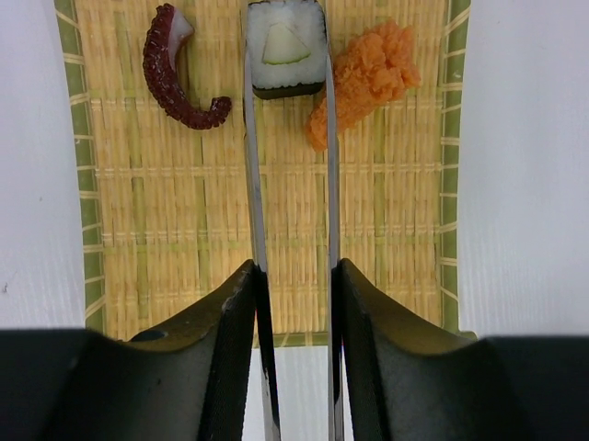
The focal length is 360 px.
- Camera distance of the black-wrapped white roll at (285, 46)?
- 17.5 cm
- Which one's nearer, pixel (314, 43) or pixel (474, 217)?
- Pixel (314, 43)
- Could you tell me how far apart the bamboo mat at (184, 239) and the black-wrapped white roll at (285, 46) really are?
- 11.7 cm
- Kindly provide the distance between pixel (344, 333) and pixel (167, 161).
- 13.8 cm
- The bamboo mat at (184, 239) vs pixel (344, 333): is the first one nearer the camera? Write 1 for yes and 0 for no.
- 0
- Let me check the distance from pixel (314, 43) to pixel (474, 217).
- 14.0 cm
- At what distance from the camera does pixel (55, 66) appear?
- 19.3 cm
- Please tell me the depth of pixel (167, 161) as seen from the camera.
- 20.0 cm
